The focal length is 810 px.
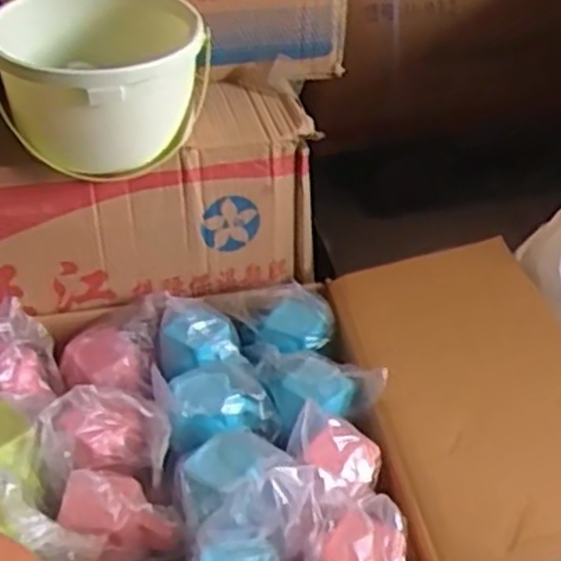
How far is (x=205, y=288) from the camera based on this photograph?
101.3 cm

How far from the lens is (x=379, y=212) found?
1.673 metres

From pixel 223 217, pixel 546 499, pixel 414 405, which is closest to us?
pixel 546 499

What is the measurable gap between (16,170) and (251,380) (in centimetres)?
34.6

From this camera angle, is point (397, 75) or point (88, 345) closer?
point (88, 345)

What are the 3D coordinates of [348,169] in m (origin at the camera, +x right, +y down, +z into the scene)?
(0.136, -0.222, 1.605)

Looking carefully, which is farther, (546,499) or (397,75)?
(397,75)

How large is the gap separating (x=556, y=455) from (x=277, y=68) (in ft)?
1.885

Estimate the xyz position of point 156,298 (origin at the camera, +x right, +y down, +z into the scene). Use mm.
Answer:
(-149, 21, 985)

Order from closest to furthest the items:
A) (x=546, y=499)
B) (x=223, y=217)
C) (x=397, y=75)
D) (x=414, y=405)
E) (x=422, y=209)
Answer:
(x=546, y=499)
(x=414, y=405)
(x=223, y=217)
(x=397, y=75)
(x=422, y=209)

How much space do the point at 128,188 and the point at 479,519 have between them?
1.701 ft

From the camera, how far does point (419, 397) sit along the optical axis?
0.880m

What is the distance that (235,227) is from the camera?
97.9 centimetres

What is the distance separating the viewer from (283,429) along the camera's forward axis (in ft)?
2.859

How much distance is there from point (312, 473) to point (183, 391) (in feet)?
0.656

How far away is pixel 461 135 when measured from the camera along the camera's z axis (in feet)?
4.927

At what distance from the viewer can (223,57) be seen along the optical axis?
3.445 ft

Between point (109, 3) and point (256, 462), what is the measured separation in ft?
1.785

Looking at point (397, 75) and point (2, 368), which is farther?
point (397, 75)

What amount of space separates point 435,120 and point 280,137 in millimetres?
640

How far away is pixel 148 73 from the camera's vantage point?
2.603 ft

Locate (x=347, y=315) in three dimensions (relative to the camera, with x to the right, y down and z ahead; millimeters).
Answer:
(78, 40, 945)

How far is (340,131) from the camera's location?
1.543m
